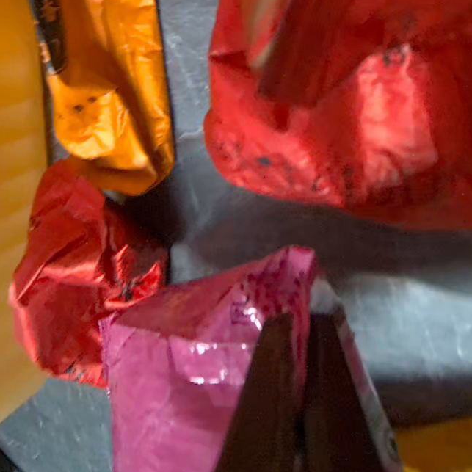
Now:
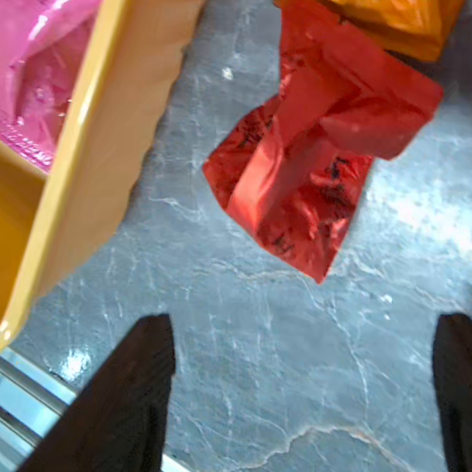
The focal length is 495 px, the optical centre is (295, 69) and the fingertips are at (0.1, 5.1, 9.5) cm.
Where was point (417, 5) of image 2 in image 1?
[128, 146]
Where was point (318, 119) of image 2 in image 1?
[41, 270]
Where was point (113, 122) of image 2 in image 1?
out of view
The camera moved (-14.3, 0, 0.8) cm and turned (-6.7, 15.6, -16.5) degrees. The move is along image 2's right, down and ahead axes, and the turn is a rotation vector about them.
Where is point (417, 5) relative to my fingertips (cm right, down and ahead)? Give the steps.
In image 1: (128, 146)
Lens distortion: small
Without the rotation = (128, 146) rotated by (6.7, -15.6, 16.5) degrees = (-48, 16)
Shift in x = -48 - 417 = -465 px
Pixels from centre = -48 - 295 = -343 px
Depth = (focal length * move right - pixels from centre * move ahead) / shift = (495 * (-14.3) - (-343) * 0.8) / (-465) = (-7078.5 - (-274.4)) / (-465) = -6804.1 / (-465) = 14.6 cm
Right of the camera ≈ 3.6 cm
Down from the camera ≈ -1.7 cm
Offset = (right, down, depth) - fingertips = (3.6, -1.7, 14.6) - (0.1, 5.1, 9.5) = (3.5, -6.8, 5.1) cm
Is that point where the fingertips would close? no
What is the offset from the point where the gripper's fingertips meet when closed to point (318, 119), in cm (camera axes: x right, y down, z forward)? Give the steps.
In image 1: (41, 270)
Lens distortion: small
Without the rotation = (41, 270) rotated by (6.7, -15.6, 16.5) degrees = (-199, 127)
Shift in x = -199 - 318 = -517 px
Pixels from centre = -199 - 295 = -494 px
Depth = (focal length * move right - pixels from centre * move ahead) / shift = (495 * (-14.3) - (-494) * 0.8) / (-517) = (-7078.5 - (-395.2)) / (-517) = -6683.3 / (-517) = 12.9 cm
Right of the camera = (x - centre x) * depth / focal length = (318 - 295) * 12.9 / 495 = 0.6 cm
Down from the camera = (y - centre y) * depth / focal length = (119 - 69) * 12.9 / 495 = 1.3 cm
Offset = (right, down, depth) - fingertips = (0.6, 1.3, 12.9) - (0.1, 5.1, 9.5) = (0.5, -3.8, 3.4) cm
Is that point where the fingertips would close? no
